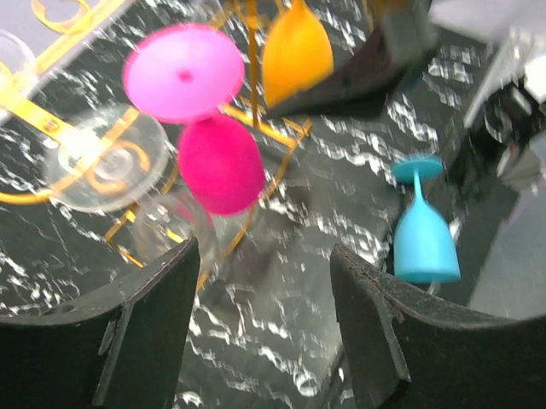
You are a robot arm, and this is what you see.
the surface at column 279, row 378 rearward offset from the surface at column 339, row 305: 31.5 cm
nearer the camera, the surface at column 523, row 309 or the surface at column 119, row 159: the surface at column 119, row 159
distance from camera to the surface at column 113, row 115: 20.2 cm
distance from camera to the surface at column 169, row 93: 20.6 cm
